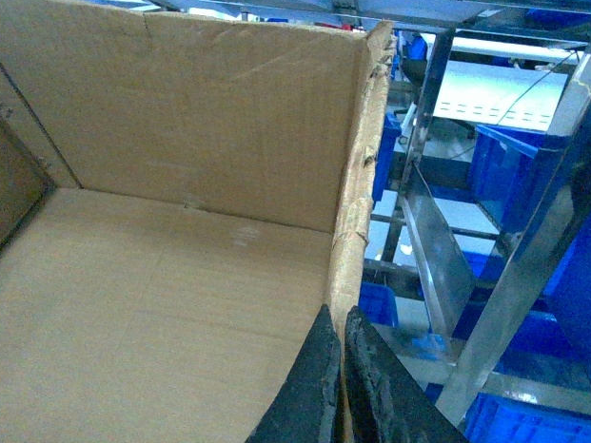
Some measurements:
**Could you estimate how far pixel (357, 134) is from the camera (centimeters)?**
15.0 cm.

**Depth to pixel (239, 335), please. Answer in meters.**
0.281 m.

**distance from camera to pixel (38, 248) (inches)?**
12.8 in.

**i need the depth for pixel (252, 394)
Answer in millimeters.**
256 mm.

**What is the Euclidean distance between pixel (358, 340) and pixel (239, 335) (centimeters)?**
21.4 cm.

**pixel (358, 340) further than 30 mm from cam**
Yep.

